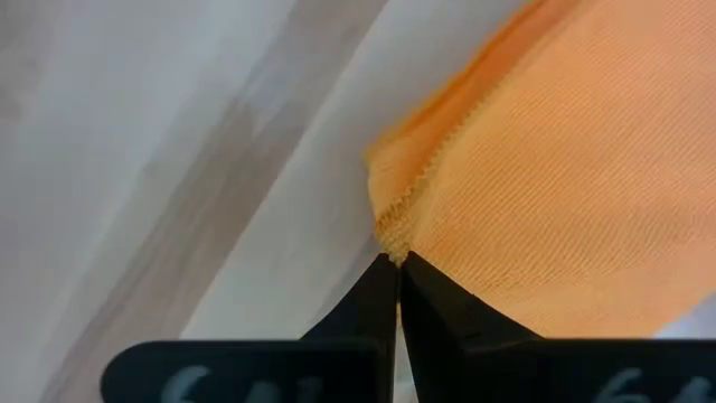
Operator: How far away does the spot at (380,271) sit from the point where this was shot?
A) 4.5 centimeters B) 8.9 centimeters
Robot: B
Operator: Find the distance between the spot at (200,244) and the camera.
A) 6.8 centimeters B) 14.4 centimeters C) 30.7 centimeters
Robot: B
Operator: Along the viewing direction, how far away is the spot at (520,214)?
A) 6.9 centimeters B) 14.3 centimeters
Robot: B
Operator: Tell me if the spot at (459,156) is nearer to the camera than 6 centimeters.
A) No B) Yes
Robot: A
